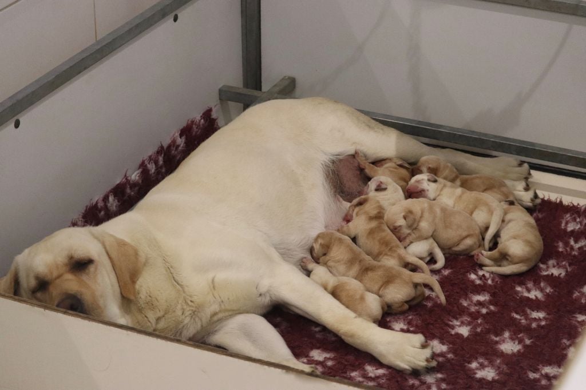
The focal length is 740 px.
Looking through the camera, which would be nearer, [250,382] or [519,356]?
[250,382]

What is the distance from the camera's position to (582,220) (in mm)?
2783

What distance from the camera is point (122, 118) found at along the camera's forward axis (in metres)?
2.67

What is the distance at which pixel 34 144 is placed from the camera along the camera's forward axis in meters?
2.25

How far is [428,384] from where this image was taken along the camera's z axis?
2025 millimetres

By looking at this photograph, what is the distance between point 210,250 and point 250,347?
30 cm

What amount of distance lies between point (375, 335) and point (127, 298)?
2.24 feet

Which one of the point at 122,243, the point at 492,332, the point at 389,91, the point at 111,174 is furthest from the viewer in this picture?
the point at 389,91

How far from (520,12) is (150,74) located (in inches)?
57.7

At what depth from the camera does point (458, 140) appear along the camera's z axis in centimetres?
299

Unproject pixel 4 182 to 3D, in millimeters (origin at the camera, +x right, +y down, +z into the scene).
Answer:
(-843, -38, 2156)

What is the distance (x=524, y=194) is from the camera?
9.18 ft

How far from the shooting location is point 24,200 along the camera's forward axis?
2.24 m

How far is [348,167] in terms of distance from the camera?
2.75 metres

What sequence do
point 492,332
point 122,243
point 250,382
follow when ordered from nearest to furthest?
point 250,382 < point 122,243 < point 492,332

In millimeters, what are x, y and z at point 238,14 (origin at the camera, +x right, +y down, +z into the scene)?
(-245, -812, 3305)

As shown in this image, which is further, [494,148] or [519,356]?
[494,148]

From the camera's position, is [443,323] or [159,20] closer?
[443,323]

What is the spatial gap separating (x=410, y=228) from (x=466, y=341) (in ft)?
1.36

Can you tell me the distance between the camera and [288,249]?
7.95ft

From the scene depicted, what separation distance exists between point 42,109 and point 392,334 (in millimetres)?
1246

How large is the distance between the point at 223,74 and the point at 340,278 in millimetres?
1403

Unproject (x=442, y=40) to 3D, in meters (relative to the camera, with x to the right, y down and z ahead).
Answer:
(0.62, -0.64, 3.07)
